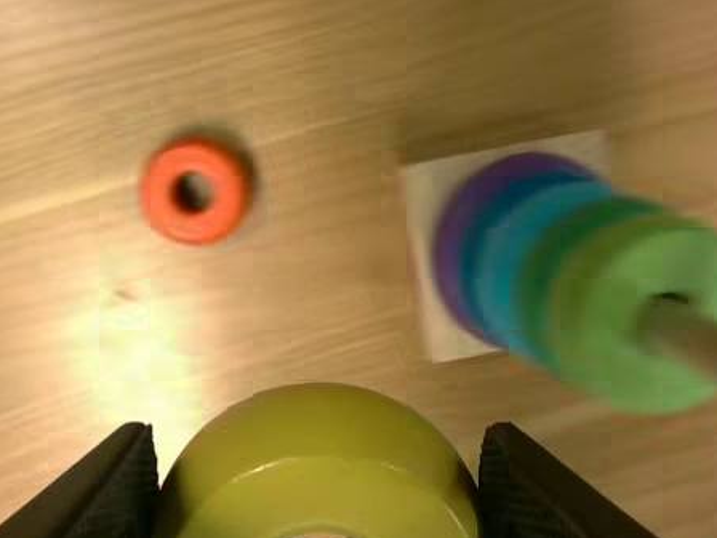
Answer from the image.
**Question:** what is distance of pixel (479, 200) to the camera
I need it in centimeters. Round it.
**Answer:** 23 cm

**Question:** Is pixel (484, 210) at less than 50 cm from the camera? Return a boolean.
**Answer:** true

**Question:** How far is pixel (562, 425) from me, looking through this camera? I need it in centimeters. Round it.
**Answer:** 31 cm

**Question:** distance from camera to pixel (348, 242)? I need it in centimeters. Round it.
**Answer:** 27 cm

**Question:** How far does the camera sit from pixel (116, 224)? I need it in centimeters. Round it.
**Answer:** 26 cm

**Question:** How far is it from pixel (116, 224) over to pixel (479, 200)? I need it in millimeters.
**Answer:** 148 mm

